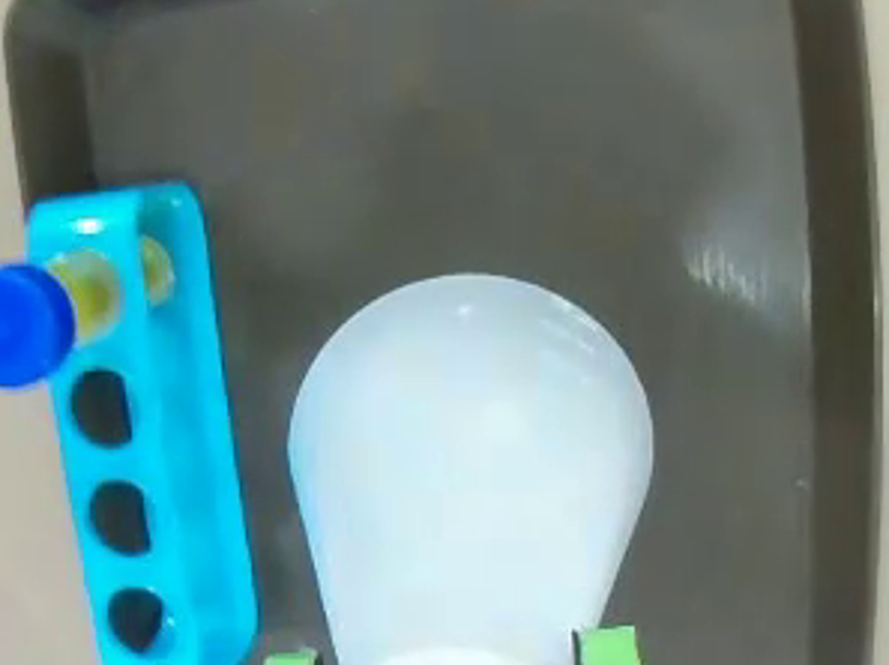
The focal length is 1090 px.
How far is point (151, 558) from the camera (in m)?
0.360
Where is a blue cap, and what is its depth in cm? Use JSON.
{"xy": [13, 325], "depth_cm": 28.6}
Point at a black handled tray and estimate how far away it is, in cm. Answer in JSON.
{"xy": [797, 277], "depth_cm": 34.4}
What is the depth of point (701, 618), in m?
0.381
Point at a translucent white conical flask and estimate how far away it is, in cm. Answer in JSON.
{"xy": [468, 462], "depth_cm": 18.9}
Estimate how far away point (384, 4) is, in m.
0.353
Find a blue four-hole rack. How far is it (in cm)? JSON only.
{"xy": [142, 501], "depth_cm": 37.4}
